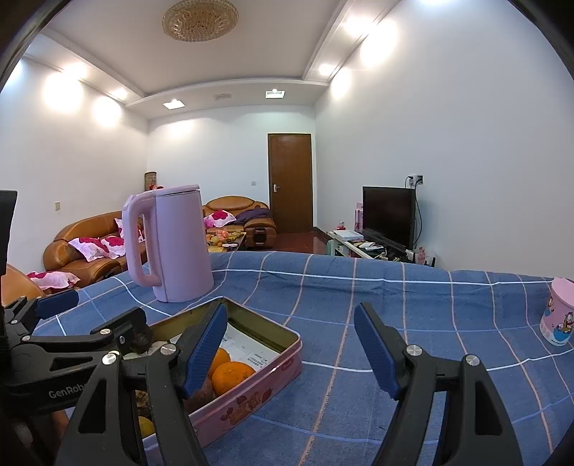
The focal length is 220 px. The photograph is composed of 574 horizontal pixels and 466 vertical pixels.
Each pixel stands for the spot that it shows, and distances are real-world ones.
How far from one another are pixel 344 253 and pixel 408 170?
102.6 centimetres

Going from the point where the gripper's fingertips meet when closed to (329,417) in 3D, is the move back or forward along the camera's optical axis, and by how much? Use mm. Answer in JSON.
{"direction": "forward", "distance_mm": 28}

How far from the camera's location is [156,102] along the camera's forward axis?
2870mm

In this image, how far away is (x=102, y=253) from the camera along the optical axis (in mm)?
1635

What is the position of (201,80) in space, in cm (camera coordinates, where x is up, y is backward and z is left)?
(274.0, -265.7, 144.8)

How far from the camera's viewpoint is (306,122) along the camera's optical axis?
4034 mm

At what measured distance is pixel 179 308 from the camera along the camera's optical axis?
35.7 centimetres

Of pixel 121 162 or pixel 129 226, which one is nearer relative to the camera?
pixel 129 226

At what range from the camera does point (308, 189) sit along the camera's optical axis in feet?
14.32

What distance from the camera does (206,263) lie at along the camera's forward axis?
42.4cm

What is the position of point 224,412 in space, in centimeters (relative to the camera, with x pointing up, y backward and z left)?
(-13.5, -13.6, 5.3)

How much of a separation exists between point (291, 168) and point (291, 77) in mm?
1836

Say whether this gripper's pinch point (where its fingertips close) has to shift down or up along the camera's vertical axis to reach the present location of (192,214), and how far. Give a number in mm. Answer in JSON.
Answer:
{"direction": "up", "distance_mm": 96}

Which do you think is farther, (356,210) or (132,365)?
(356,210)

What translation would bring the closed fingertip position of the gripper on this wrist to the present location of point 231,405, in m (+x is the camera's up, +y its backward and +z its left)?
(-0.095, -0.014, 0.048)

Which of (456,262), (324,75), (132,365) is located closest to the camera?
(132,365)

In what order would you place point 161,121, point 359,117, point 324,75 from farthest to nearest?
1. point 161,121
2. point 324,75
3. point 359,117

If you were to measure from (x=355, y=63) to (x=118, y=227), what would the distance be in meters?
3.77

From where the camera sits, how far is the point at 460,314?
0.27 m

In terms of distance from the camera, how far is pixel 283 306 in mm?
362

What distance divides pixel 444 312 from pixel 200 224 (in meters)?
0.46

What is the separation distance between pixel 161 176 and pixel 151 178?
23.2cm

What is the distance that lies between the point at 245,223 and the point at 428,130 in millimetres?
2852

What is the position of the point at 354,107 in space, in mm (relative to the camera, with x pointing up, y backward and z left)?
(1739, -2266, -811)

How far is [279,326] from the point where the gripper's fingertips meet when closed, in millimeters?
120

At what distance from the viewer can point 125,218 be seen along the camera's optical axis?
0.927ft

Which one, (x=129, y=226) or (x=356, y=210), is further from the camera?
(x=356, y=210)
